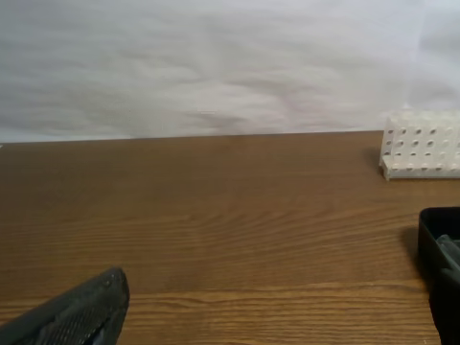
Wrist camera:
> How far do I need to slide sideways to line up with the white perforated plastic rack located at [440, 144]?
right by 21.7 cm
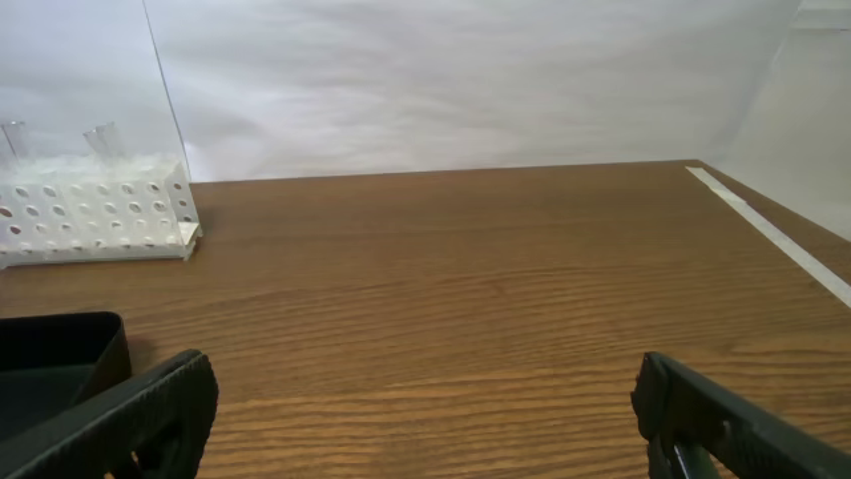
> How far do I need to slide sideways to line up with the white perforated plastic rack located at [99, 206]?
left by 31.3 cm
